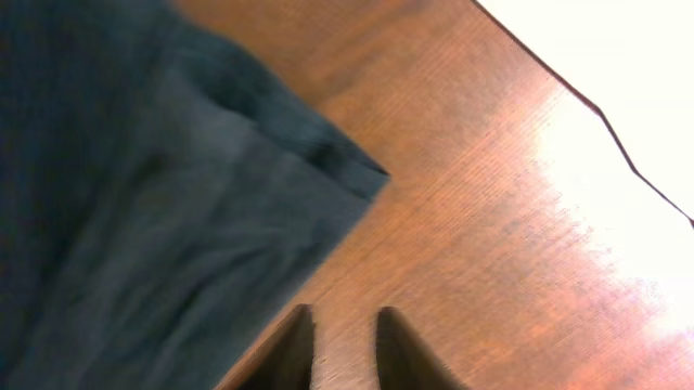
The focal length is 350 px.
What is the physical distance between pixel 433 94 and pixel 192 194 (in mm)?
144

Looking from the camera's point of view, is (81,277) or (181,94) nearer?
(181,94)

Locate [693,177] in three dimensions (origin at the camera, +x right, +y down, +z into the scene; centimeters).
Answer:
(17.9, -0.9, 17.9)

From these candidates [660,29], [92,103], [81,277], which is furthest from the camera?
[81,277]

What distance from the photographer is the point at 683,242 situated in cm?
18.8

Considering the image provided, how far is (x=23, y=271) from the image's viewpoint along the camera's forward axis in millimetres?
226

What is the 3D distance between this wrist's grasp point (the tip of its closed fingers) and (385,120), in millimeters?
116

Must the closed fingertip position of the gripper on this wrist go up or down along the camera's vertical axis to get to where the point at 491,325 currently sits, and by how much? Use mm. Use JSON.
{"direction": "down", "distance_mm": 44}

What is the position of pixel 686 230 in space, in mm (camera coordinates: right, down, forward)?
(184, 20, 187)

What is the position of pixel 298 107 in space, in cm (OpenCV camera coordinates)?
(-2.4, -4.5, 18.4)

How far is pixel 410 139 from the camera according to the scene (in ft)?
0.60

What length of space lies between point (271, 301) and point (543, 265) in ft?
0.53

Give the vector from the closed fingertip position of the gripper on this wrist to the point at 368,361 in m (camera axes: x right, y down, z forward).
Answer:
(0.016, 0.072, 0.129)

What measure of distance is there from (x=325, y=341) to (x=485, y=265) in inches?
4.27

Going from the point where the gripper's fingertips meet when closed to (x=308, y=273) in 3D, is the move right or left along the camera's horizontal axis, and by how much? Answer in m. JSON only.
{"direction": "left", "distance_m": 0.021}

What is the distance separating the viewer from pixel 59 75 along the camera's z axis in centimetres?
18.9

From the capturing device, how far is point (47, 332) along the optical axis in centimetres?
23.8

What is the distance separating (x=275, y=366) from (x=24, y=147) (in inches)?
9.13

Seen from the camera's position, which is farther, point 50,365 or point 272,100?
point 50,365

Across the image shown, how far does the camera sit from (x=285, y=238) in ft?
0.67

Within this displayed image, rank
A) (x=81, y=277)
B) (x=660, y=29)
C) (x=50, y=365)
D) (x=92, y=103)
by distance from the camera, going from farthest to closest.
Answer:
(x=50, y=365), (x=81, y=277), (x=92, y=103), (x=660, y=29)

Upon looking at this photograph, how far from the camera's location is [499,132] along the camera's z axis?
0.592 ft

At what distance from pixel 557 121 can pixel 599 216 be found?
58 mm

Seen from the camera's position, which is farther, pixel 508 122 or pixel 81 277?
pixel 81 277

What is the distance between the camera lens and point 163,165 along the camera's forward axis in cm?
19.8

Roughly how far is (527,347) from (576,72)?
159mm

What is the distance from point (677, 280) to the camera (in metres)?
0.19
